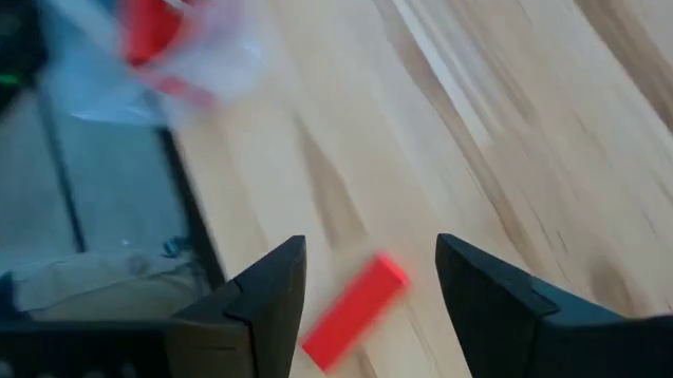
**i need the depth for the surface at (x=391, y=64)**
246mm

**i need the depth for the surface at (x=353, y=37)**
260mm

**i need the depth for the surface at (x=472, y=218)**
219mm

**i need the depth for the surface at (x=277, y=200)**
280mm

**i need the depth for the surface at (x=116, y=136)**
376mm

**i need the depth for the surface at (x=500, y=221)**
212mm

